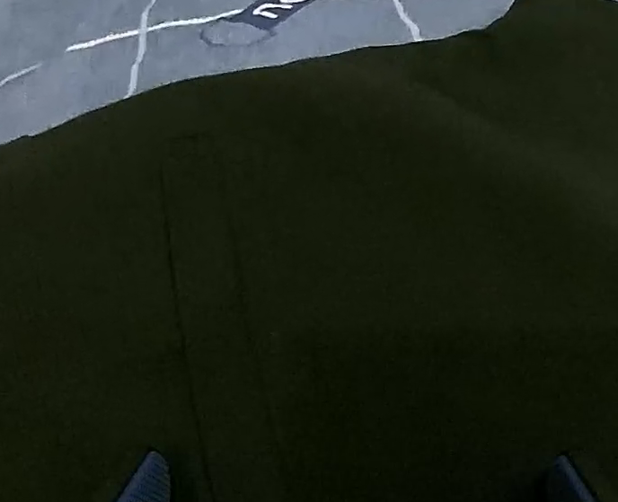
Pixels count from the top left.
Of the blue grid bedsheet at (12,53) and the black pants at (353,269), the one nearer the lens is the black pants.
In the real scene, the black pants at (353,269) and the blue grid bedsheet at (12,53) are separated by 10 inches, point to point.
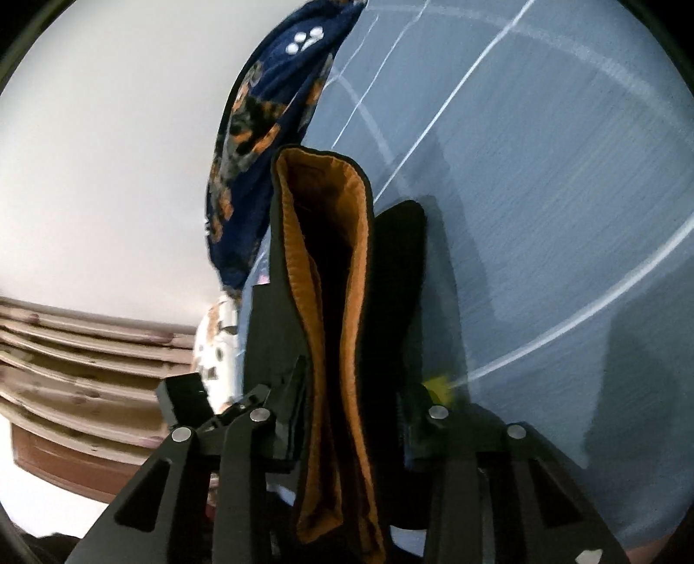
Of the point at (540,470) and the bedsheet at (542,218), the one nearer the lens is the point at (540,470).
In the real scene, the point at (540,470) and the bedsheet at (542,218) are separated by 3 inches, point to point.
